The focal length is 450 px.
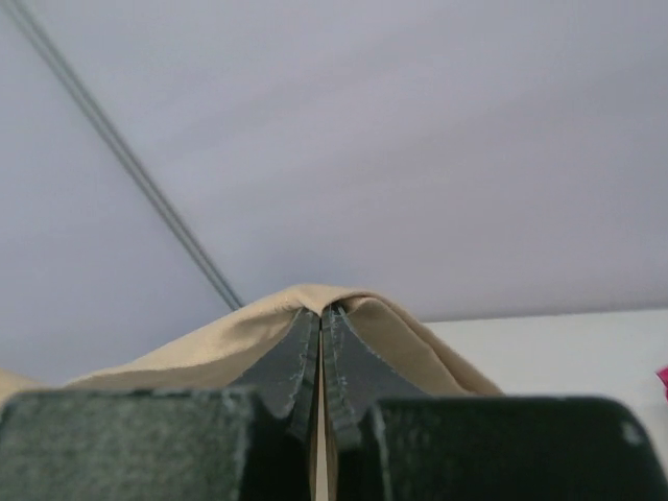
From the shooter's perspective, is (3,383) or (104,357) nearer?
(3,383)

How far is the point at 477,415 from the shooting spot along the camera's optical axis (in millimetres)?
32

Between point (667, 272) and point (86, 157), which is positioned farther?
point (86, 157)

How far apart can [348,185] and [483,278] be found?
30.5cm

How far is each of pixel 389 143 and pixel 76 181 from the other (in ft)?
2.077

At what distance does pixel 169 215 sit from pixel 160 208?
1.07 inches

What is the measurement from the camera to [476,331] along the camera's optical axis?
88.1cm

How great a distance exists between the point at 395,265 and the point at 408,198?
6.54 inches

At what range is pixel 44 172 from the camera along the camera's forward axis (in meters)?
0.858

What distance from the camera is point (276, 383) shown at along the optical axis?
79 mm

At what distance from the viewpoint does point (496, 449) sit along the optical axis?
0.031 metres

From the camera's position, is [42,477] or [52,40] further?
[52,40]

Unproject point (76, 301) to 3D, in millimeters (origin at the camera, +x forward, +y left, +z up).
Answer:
(944, 553, -108)

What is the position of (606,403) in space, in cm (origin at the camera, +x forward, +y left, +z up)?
(3.3, -2.0, -1.1)

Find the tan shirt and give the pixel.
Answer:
(195,344)

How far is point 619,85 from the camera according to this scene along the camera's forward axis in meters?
0.566

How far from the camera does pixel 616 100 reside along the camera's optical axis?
1.899ft

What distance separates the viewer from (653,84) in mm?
553
